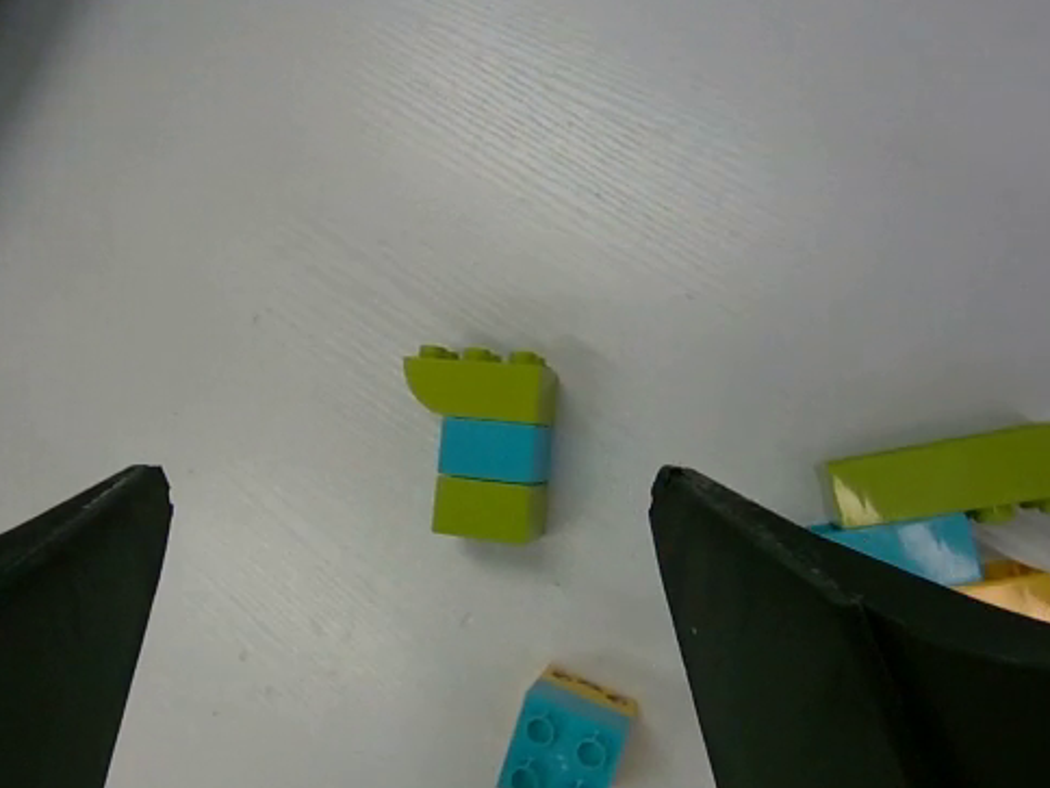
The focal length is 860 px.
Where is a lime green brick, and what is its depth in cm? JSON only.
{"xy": [1035, 465], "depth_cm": 22.6}
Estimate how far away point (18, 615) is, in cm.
9.6
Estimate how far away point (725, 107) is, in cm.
29.1
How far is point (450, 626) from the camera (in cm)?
30.8
